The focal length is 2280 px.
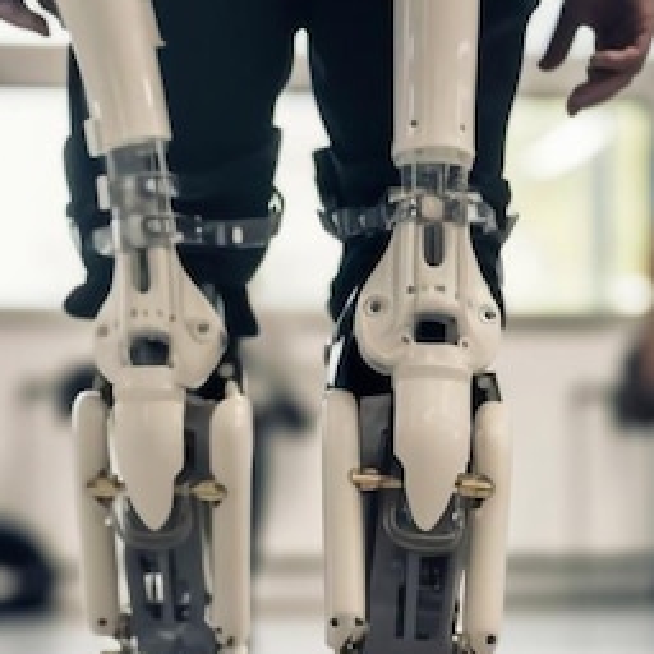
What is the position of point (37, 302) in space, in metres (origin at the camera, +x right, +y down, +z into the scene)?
(-1.19, -0.10, 9.35)

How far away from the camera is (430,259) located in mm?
1538

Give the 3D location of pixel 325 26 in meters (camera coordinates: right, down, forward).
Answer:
(0.00, -0.22, 1.65)

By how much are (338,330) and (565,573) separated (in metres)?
7.86

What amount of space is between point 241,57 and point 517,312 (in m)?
7.74

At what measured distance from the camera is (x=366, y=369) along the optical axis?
5.16 feet

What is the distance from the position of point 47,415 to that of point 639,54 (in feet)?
25.2

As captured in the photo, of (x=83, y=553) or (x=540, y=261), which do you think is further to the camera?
(x=540, y=261)

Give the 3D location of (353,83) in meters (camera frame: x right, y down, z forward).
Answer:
(0.02, -0.17, 1.62)

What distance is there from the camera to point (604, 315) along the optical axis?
9563mm

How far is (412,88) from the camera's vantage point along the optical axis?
1.53 m

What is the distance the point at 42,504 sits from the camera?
30.0ft

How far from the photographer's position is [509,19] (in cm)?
164

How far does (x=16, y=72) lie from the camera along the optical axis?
942 cm

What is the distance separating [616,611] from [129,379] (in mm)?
6734

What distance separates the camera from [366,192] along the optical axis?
161cm

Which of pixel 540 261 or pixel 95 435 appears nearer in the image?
pixel 95 435

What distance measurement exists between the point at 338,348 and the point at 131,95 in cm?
23

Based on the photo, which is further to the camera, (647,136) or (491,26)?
(647,136)

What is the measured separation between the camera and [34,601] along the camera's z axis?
28.0 feet

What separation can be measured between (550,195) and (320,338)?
1.17 m
